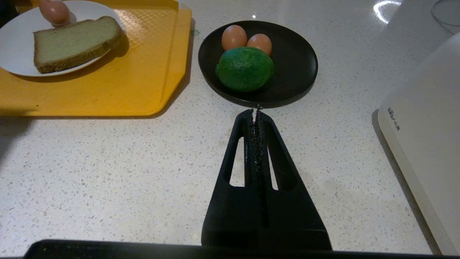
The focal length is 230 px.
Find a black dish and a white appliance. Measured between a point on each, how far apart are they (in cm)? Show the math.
Black dish: pixel (289, 83), depth ≈ 37.2 cm
White appliance: pixel (419, 110), depth ≈ 26.1 cm
Gap in the image plane ≈ 13.2 cm
Depth gap = 37.2 - 26.1 = 11.1 cm
Straight-line distance = √(gap in the image plane² + depth gap²) = √(13.2² + 11.1²) = 17.2 cm
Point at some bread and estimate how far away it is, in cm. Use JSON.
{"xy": [70, 44], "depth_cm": 35.9}
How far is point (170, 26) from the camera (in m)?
0.435
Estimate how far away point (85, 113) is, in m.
0.320
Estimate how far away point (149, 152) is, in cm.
30.8
